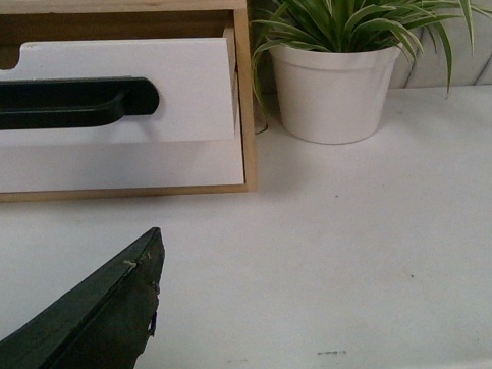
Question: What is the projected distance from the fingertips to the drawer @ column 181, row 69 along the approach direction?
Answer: Approximately 200 millimeters.

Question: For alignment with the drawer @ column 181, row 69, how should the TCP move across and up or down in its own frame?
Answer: Move the gripper 84 millimeters to the left and 27 millimeters down.

